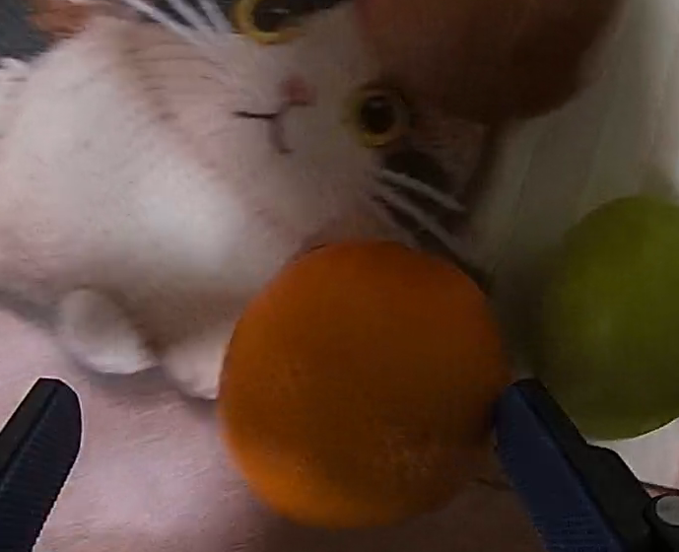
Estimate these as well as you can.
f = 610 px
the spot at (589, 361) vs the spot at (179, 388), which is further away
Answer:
The spot at (179, 388).
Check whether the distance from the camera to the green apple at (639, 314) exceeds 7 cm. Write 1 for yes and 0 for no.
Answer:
1
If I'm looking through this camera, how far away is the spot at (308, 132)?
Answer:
About 14.9 cm.
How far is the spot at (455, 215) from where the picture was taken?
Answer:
About 15.7 cm.
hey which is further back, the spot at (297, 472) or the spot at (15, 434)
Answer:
The spot at (297, 472).
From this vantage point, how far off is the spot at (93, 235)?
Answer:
About 14.5 cm.
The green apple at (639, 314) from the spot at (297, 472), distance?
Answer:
About 7.8 cm.
